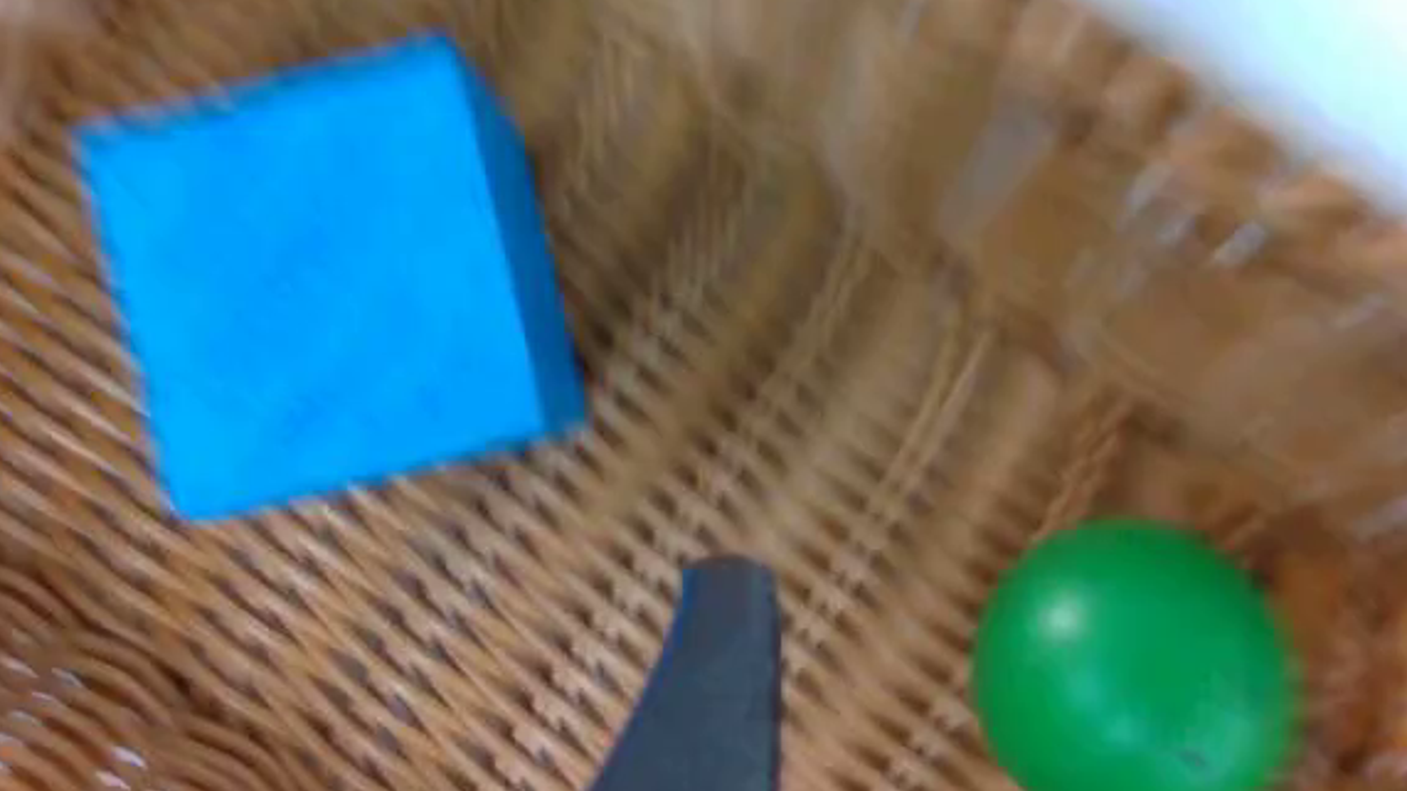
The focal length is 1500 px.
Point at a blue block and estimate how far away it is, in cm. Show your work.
Pixel: (328, 262)
Endpoints: (281, 77), (384, 476)
Size in the image = sqrt((384 - 281)^2 + (476 - 77)^2) = 412 px
True size: about 5.0 cm
Distance from the camera = focal length * true size / size in the image = 1500 * 5.0 / 412 = 18.2 cm
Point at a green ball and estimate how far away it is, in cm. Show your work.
Pixel: (1134, 664)
Endpoints: (974, 662), (1294, 662)
Size in the image = 1294 - 974 = 320 px
True size: about 4.4 cm
Distance from the camera = focal length * true size / size in the image = 1500 * 4.4 / 320 = 20.6 cm
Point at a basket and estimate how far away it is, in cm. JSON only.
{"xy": [937, 282], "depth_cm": 23.3}
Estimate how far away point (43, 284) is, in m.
0.240
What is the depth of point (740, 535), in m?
0.234
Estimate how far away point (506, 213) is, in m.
0.193
